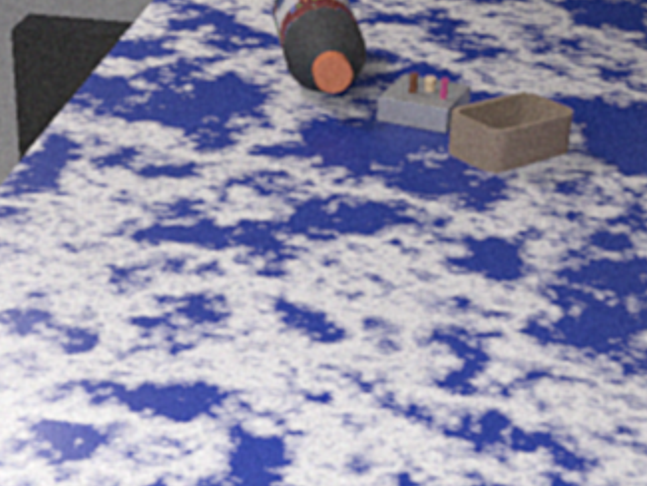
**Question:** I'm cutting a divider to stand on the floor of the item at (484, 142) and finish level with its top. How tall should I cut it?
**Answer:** Approx. 0.03 metres

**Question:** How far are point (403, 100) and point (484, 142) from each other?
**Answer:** Approx. 0.11 metres

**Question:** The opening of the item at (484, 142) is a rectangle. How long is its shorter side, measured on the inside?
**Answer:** Approx. 0.05 metres

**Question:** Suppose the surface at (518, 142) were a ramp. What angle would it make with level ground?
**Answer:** Approx. 90°

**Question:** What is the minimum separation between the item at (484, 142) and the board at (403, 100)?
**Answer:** Approx. 0.03 metres

